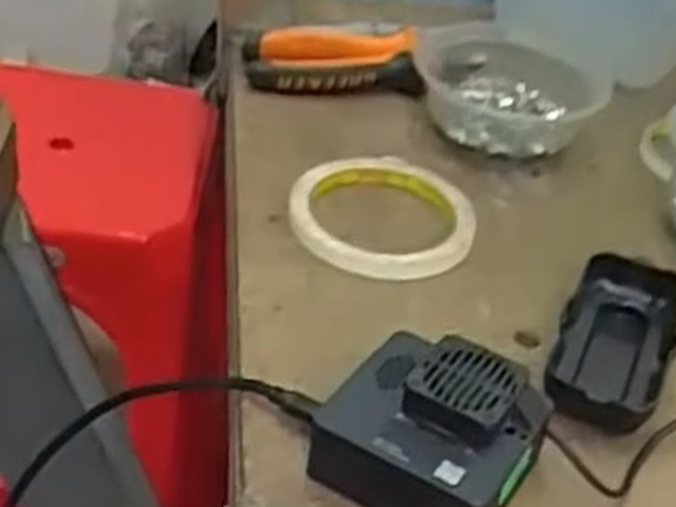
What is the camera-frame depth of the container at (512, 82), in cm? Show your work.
Edge pixels: (418, 30), (593, 117)
Actual size parallel to the image plane ~ 12.1 cm
Size in pixels = sqrt((593 - 418)**2 + (117 - 30)**2) = 195 px
Focal length ~ 1100 px
Distance from the camera = focal length * actual size / size in pixels = 1100 * 12.1 / 195 = 68.3 cm
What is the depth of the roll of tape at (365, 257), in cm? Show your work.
Edge pixels: (287, 218), (476, 218)
Actual size parallel to the image plane ~ 10.1 cm
Size in pixels = 476 - 287 = 189 px
Distance from the camera = focal length * actual size / size in pixels = 1100 * 10.1 / 189 = 58.8 cm
